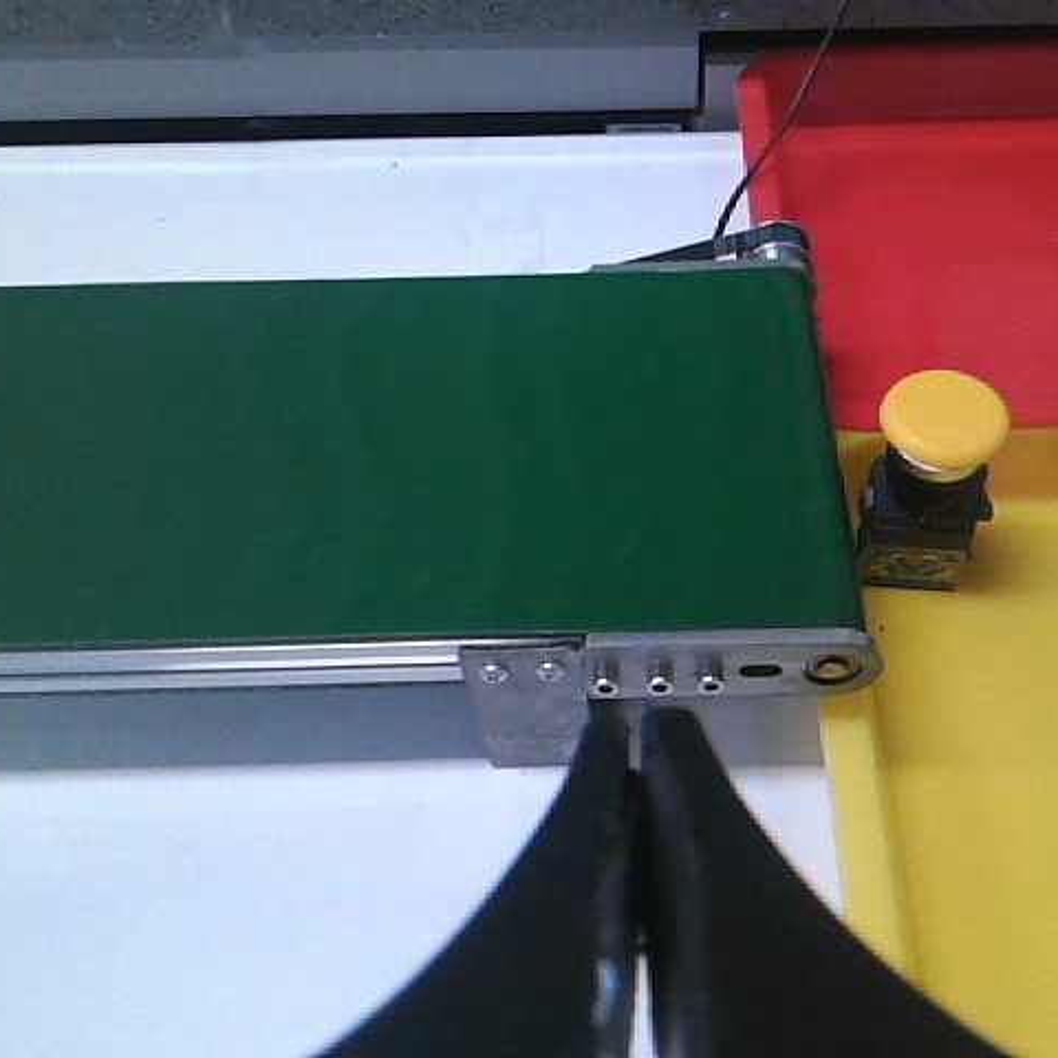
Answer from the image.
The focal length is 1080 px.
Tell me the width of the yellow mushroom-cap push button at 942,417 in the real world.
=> around 0.037 m
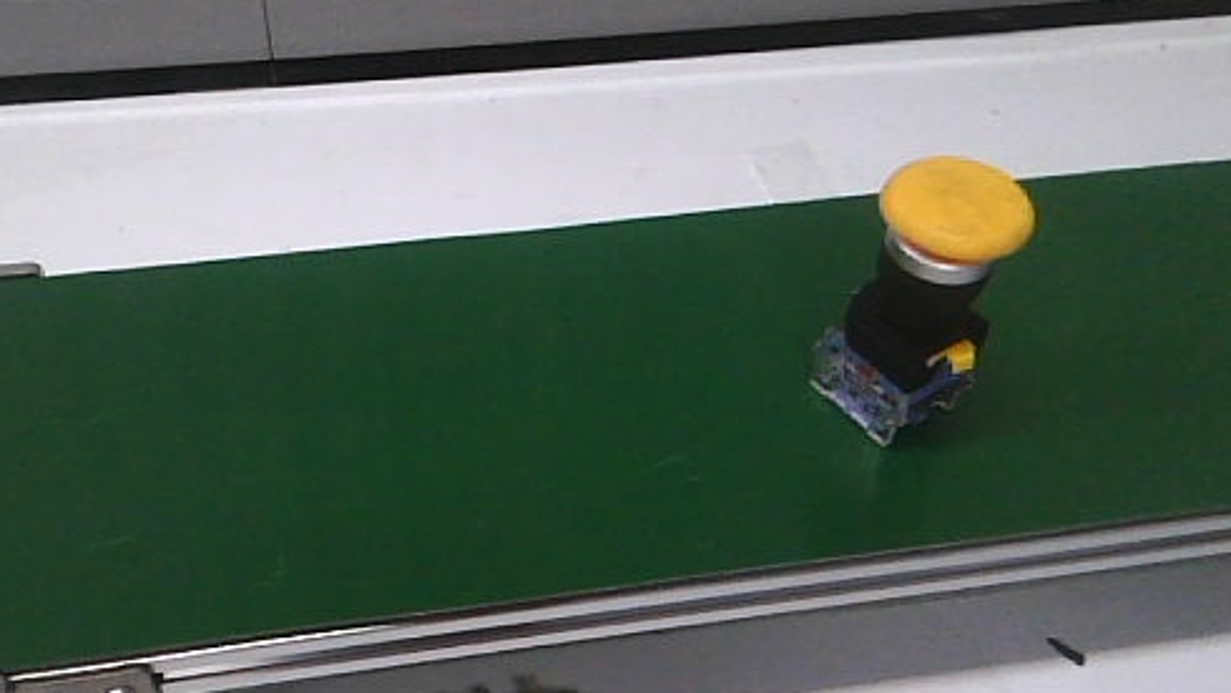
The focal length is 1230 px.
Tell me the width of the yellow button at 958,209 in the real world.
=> around 0.038 m
